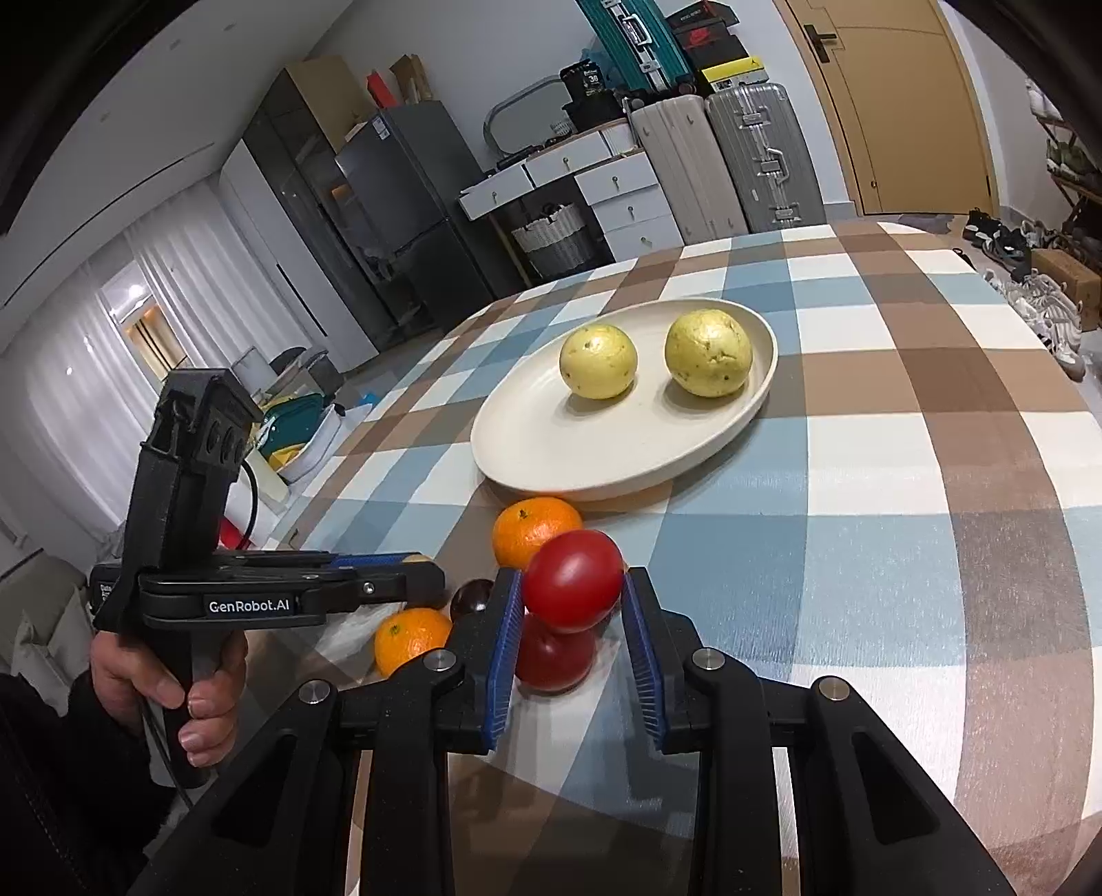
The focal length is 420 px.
The way the red tomato seen at x=572, y=579 must go, vertically in the frame, to land at the plate seen at x=537, y=440 is up.
toward the red tomato seen at x=572, y=579, the camera-relative depth direction for the plate seen at x=537, y=440: closer
